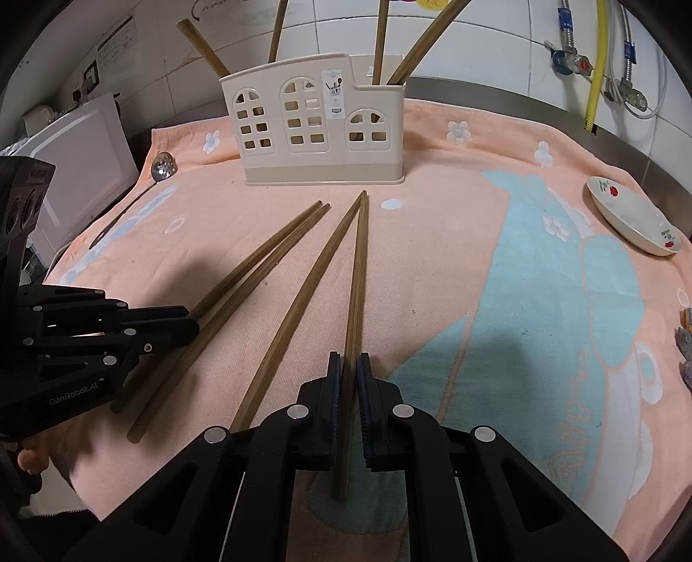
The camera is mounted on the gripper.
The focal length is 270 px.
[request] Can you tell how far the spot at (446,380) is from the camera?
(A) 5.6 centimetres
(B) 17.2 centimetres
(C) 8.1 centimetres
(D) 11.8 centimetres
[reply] (D)
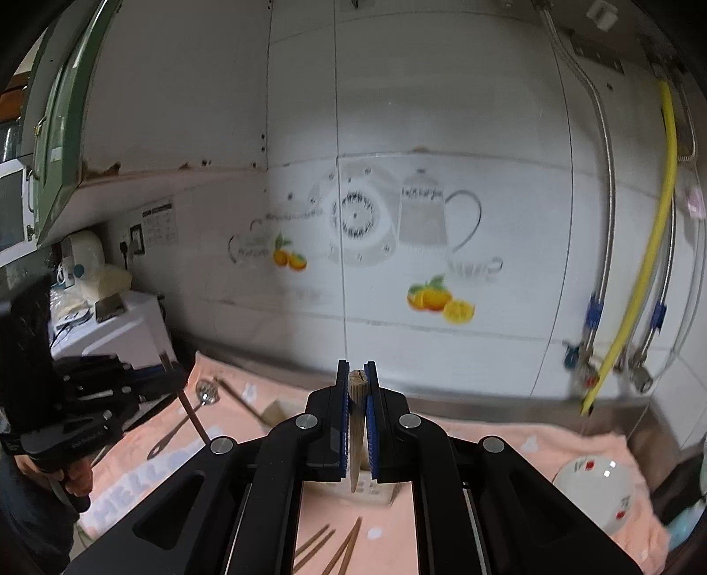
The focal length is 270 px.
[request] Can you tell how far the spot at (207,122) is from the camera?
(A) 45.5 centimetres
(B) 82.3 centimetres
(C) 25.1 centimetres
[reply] (C)
